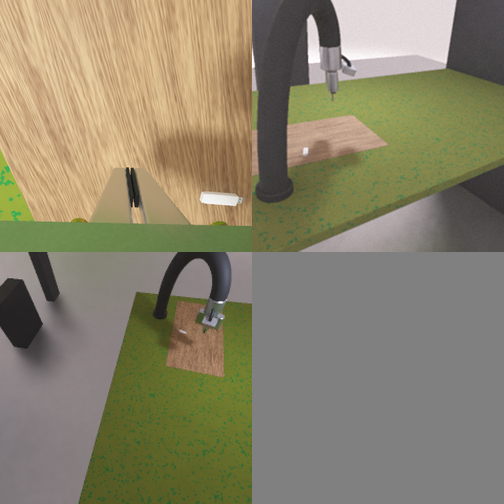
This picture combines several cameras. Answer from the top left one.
> How far back from the lens is the plug at 220,198? Round it.
about 25 centimeters
> ok so the spot at pixel 210,137 and the spot at pixel 20,57, which one is further away from the camera in this shot
the spot at pixel 210,137
> Which would the camera see as farther away: the spot at pixel 88,180 or the spot at pixel 234,21?
the spot at pixel 88,180
> What's the camera depth reading for the spot at pixel 88,94? Round it.
about 22 centimeters
> Could you estimate how far the spot at pixel 248,47 is from the camera? Round it.
about 21 centimeters
> How far off is the spot at pixel 142,91 from whoever took this picture? Round it.
about 22 centimeters
> How far from the spot at pixel 234,21 is the plug at 220,198? Round it.
about 18 centimeters
